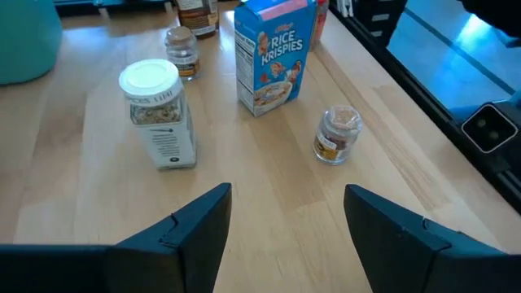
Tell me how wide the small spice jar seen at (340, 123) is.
approx. 3.8 cm
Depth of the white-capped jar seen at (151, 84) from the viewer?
approx. 19.7 cm
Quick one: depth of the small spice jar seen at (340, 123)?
approx. 25.5 cm
